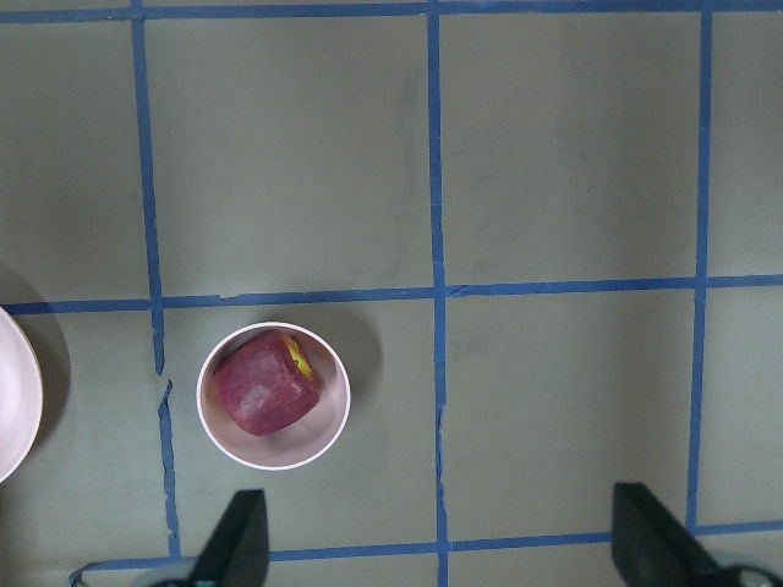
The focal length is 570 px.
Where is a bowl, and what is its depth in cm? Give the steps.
Pixel: (291, 446)
Edges: (197, 396), (349, 396)
Size in pixels = 349 - 197 = 152 px
Physical size ≈ 12.1 cm
Distance = focal length · physical size / size in pixels = 570 · 12.1 / 152 = 45.4 cm
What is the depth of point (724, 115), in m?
0.491
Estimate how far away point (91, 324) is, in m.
0.484
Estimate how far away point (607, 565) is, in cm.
53.7
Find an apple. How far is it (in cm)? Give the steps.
Pixel: (267, 382)
Edges: (225, 409), (306, 360)
Size in pixels = √((306 - 225)² + (409 - 360)²) = 95 px
Physical size ≈ 7.6 cm
Distance = focal length · physical size / size in pixels = 570 · 7.6 / 95 = 45.6 cm
